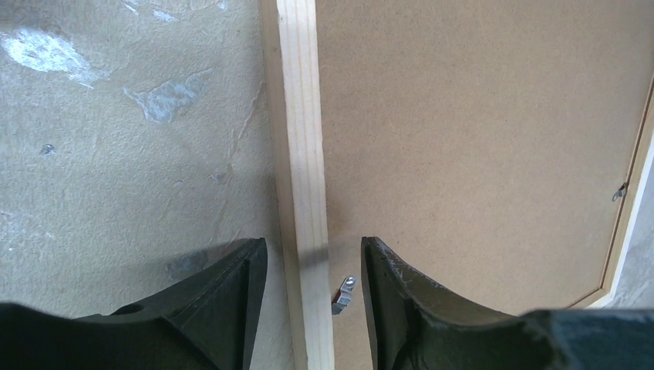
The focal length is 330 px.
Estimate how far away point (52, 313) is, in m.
0.12
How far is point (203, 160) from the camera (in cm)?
13.2
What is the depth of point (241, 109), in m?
0.13
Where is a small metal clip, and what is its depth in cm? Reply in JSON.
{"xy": [344, 296], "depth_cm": 17.6}
